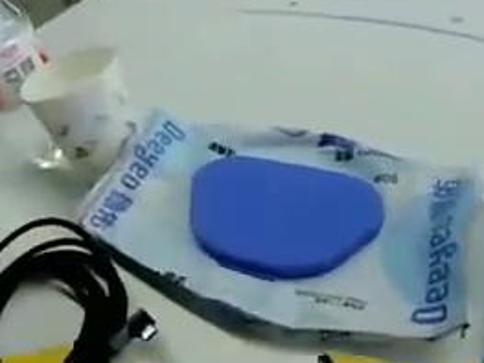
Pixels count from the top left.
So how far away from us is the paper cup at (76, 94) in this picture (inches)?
~8.4 in
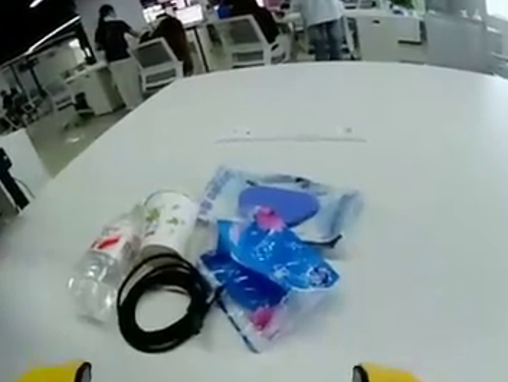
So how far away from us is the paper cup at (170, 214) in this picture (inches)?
~13.8 in
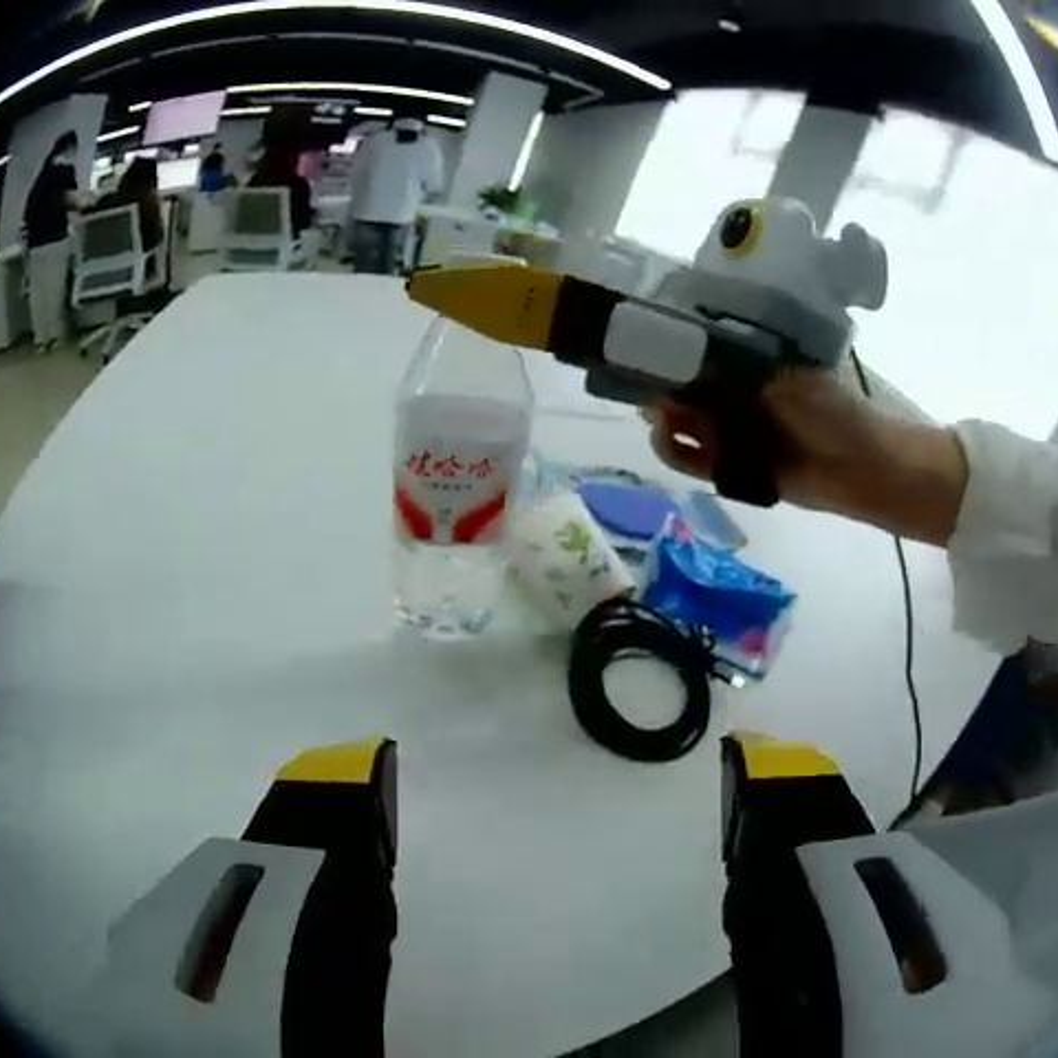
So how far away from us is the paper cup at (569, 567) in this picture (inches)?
~11.5 in
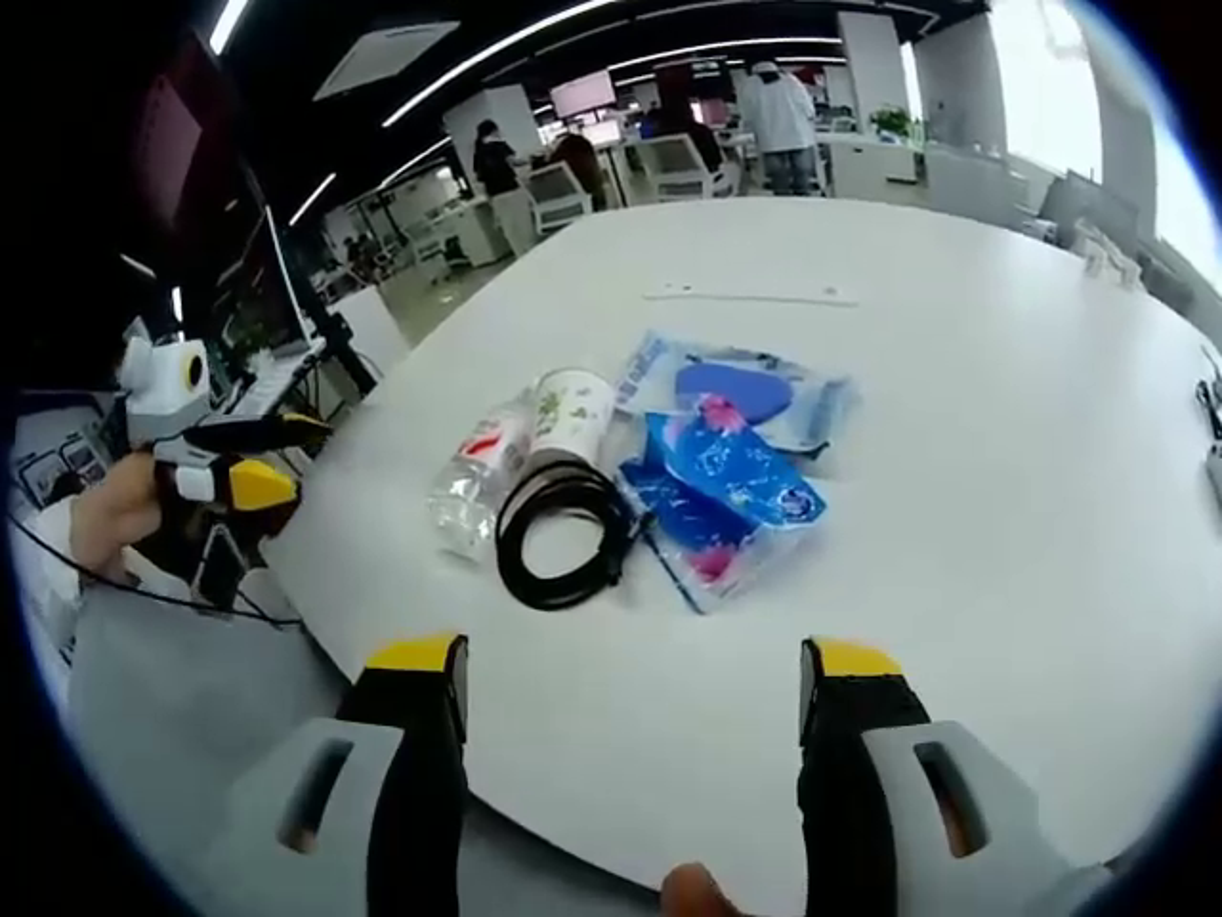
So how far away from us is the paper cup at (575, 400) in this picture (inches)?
~12.3 in
